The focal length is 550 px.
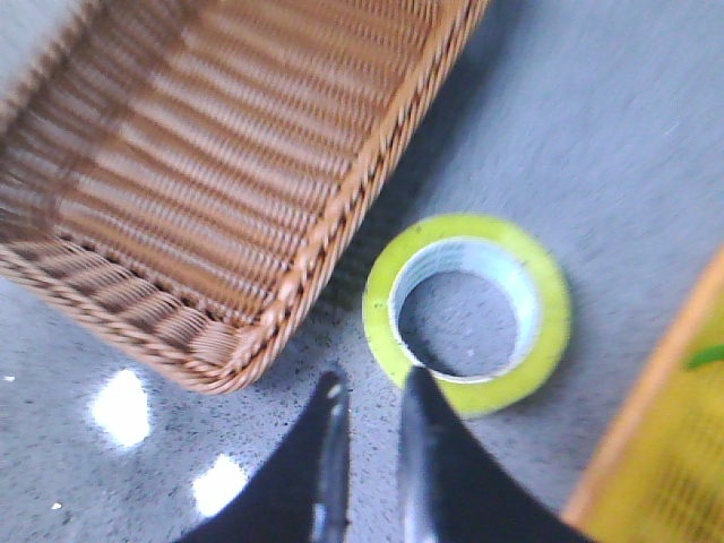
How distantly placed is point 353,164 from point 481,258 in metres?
0.109

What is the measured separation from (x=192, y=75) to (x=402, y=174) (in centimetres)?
17.8

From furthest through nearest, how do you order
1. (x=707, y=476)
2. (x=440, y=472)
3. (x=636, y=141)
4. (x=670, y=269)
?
(x=636, y=141) > (x=670, y=269) > (x=707, y=476) > (x=440, y=472)

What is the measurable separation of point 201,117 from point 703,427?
1.238ft

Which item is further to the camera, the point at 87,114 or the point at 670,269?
the point at 87,114

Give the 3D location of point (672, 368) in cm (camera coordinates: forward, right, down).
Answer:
(28.6, 15.6, 5.6)

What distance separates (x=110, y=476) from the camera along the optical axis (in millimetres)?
339

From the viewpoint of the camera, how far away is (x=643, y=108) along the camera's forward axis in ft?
1.279

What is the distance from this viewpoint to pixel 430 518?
68mm

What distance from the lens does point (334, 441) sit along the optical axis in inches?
3.54

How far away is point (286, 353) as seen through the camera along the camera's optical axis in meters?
0.355

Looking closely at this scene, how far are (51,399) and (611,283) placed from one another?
1.195 feet

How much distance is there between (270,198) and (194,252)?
0.205 feet

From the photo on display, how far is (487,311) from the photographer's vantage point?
35.3cm

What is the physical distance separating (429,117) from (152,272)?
0.221m

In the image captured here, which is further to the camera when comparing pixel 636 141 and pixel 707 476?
pixel 636 141

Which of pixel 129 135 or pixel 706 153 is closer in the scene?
pixel 706 153

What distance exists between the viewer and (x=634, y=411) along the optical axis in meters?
0.269

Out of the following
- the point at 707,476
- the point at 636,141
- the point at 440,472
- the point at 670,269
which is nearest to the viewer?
the point at 440,472

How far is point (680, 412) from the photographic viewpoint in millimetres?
309

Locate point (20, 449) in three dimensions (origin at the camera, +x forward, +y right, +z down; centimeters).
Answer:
(35.0, -21.7, 11.9)

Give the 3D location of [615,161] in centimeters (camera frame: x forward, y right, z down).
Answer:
(37.9, 16.9, -6.7)

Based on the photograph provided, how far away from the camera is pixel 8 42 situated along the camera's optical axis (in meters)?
0.467
